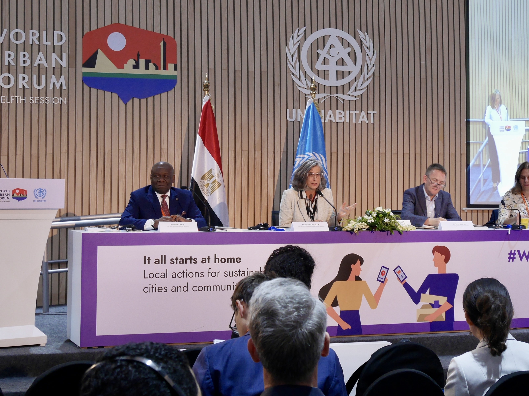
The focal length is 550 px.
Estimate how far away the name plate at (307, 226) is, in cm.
378.1
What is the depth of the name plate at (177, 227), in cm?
359.0
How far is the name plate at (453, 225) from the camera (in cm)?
399.6
